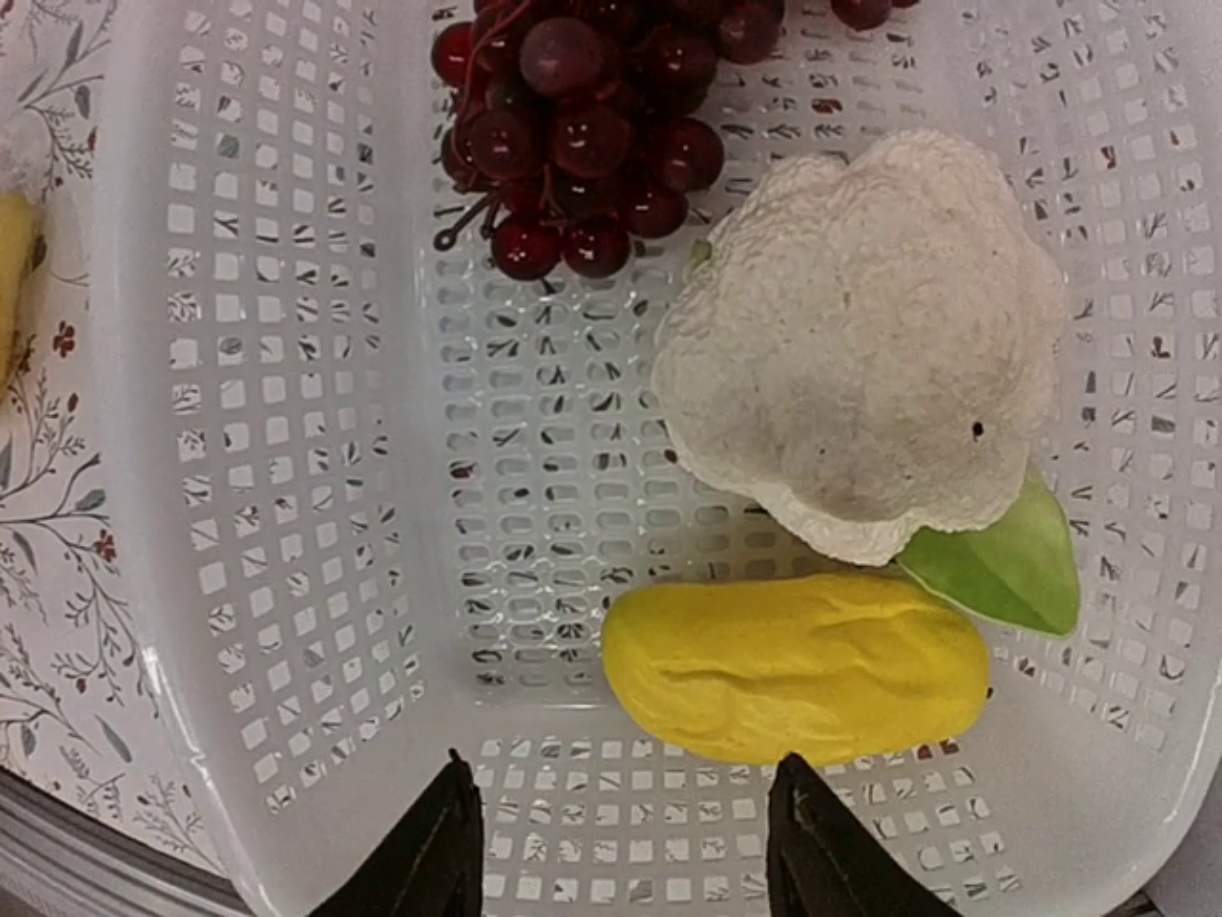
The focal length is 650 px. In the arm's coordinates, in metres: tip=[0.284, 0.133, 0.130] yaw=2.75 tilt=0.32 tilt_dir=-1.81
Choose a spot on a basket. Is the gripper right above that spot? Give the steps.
Basket: at (396, 476)
Where the gripper would land: (635, 599)
Error right in the picture ~ -0.077 m
Error up in the picture ~ 0.033 m
Picture right, in the arm's axes = (cos(yaw), sin(yaw)) = (cos(2.75), sin(2.75)) = (-0.924, 0.382)
Picture up, in the arm's axes = (-sin(yaw), cos(yaw)) = (-0.382, -0.924)
Move = error right * picture right + error up * picture up = -0.077 * (-0.924, 0.382) + 0.033 * (-0.382, -0.924) = (0.059, -0.060) m
New position = tip + move = (0.284, 0.133) + (0.059, -0.060) = (0.343, 0.073) m
Distance to move = sqrt(0.059**2 + (-0.060)**2) = 0.084 m
Lined up (within 0.02 m)? 0.084 >= 0.02, so no
